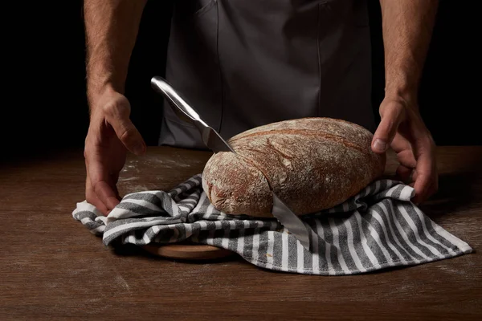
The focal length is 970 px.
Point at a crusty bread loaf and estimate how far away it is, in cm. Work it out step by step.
Location: (292, 167)
Edge pixels: (202, 183), (384, 156)
Span in the image = √((384 - 202)² + (183 - 156)²) = 184 px
Actual span ≈ 26.1 cm
Depth = focal length · actual span / span in the image = 970 · 26.1 / 184 = 137.6 cm
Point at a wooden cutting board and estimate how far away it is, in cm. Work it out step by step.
Location: (188, 251)
Edge pixels: (144, 249), (234, 253)
Span in the image = √((234 - 144)² + (253 - 249)²) = 90 px
Actual span ≈ 12.1 cm
Depth = focal length · actual span / span in the image = 970 · 12.1 / 90 = 130.4 cm
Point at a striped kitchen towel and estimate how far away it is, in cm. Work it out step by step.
Location: (271, 245)
Edge pixels: (72, 213), (471, 248)
Span in the image = √((471 - 72)² + (248 - 213)²) = 401 px
Actual span ≈ 55.3 cm
Depth = focal length · actual span / span in the image = 970 · 55.3 / 401 = 133.8 cm
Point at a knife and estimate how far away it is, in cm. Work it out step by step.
Location: (225, 147)
Edge pixels: (153, 78), (310, 248)
Span in the image = √((310 - 153)² + (248 - 78)²) = 231 px
Actual span ≈ 33.9 cm
Depth = focal length · actual span / span in the image = 970 · 33.9 / 231 = 142.4 cm
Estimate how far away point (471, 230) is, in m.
1.396
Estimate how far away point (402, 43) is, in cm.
167.3
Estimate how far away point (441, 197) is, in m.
1.547
